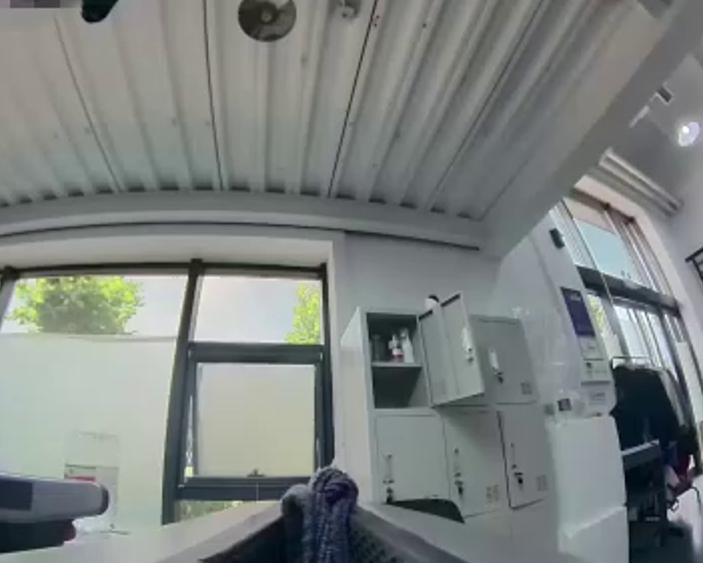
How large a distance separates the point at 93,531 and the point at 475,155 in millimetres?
2984

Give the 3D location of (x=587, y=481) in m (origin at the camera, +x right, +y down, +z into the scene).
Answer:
(1.240, 0.928, 1.143)

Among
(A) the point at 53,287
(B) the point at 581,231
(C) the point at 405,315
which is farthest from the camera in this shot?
(B) the point at 581,231

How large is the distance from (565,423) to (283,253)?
2.051m

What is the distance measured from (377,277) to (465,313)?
37.37 inches

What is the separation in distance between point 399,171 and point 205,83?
132.5cm

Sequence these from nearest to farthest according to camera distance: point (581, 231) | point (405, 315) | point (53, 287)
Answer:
1. point (405, 315)
2. point (53, 287)
3. point (581, 231)

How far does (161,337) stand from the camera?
70.73 inches

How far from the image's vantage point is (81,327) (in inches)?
66.24

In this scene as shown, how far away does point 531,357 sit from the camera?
154.0cm

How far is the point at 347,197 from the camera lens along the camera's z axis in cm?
230.7

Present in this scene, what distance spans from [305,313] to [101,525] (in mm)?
1774

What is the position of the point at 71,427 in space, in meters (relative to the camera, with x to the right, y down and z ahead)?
(-1.762, 0.835, 1.305)

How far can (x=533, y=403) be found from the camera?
1333 millimetres

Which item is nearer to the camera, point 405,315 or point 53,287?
point 405,315

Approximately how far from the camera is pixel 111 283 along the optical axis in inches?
75.73

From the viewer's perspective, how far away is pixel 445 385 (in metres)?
1.174

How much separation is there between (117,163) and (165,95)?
63.3cm

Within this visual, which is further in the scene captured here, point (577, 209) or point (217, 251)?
point (577, 209)

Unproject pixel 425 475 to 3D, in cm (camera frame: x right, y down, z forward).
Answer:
(30.6, 73.5, 102.2)

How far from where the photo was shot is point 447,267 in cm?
235.3

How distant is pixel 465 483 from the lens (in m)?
1.036

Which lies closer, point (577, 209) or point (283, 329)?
point (283, 329)
